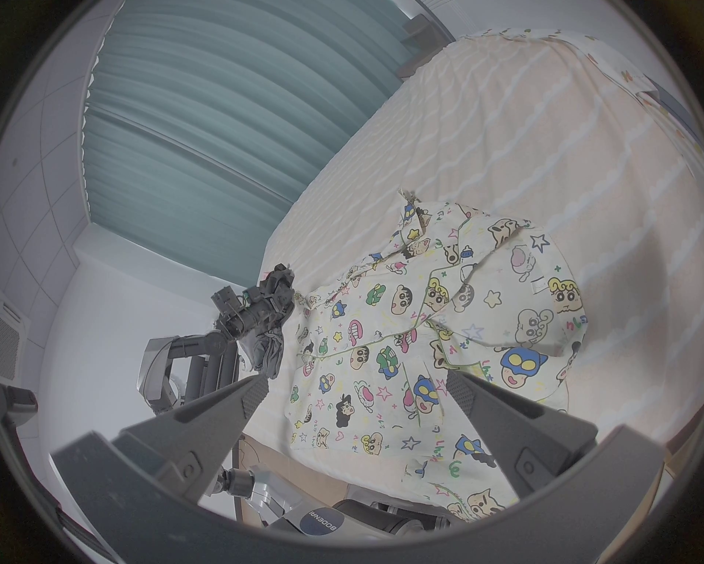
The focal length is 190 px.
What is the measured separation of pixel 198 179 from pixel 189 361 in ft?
6.609

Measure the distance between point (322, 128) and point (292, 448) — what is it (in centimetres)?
174.2

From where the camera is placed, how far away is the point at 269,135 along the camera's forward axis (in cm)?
115.3

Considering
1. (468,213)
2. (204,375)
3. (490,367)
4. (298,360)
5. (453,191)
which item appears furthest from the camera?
(204,375)

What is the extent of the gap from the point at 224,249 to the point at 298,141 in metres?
1.490

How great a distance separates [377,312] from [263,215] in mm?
1795

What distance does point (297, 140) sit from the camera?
1219 millimetres

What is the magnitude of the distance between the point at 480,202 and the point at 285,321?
27.07 inches

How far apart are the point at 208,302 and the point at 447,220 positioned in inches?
111.15

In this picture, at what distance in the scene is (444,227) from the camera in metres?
0.278

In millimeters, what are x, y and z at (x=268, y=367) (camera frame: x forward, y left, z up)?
(591, 289, -292)

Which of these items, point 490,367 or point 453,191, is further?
point 453,191

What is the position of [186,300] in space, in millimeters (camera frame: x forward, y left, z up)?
(2020, 2172, -238)

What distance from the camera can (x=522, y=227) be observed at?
19.5cm

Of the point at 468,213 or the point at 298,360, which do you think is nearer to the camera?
the point at 468,213

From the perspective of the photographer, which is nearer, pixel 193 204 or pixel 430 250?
pixel 430 250

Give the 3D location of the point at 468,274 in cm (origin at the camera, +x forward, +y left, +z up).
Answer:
(22.9, -15.5, 1.0)

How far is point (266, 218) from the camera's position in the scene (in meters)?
1.748

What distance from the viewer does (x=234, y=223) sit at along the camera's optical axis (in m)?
1.728

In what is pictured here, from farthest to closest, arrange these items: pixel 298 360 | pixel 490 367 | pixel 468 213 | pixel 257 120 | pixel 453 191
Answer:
pixel 257 120, pixel 298 360, pixel 453 191, pixel 468 213, pixel 490 367

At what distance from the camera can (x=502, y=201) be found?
0.228 meters

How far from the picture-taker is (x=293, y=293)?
2.372ft

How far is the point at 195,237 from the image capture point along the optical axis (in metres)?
1.753
